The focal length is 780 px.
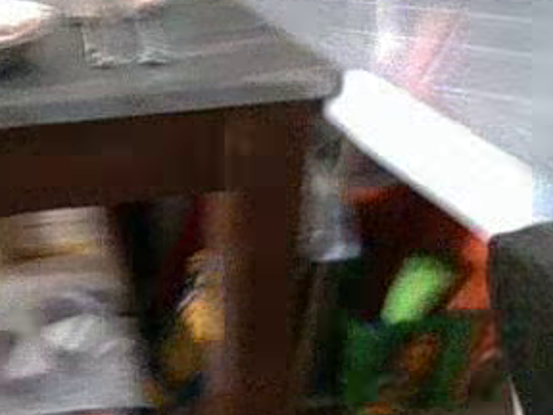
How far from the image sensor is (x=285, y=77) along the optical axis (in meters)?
0.541

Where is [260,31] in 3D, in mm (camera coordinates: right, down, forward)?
(-14, -142, 636)

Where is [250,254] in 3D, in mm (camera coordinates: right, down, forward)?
(-22, 37, 622)

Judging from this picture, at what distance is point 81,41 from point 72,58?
4.2 cm

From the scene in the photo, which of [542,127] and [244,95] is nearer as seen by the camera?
[542,127]

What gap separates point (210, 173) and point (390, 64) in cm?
15.0

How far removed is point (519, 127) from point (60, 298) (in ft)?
2.439

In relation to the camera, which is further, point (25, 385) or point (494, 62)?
point (25, 385)

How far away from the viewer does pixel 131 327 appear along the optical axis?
3.348 ft

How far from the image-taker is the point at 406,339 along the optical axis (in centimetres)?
114.8

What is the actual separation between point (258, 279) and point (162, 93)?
7.61 inches

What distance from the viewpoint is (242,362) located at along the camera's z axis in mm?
676

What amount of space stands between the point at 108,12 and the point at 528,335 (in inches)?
25.01

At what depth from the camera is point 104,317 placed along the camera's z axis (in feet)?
3.334

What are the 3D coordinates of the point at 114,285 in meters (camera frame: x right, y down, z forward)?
(-0.227, 0.108, 1.072)

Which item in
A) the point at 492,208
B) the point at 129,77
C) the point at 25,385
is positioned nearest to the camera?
the point at 492,208

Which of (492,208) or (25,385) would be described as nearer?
(492,208)

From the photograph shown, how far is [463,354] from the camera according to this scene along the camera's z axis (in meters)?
1.202

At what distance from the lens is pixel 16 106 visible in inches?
18.96

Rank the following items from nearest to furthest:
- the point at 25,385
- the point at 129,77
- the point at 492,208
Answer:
the point at 492,208 → the point at 129,77 → the point at 25,385

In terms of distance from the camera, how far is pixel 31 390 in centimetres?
90.5

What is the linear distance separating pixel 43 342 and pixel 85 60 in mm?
526

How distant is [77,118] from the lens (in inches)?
19.59
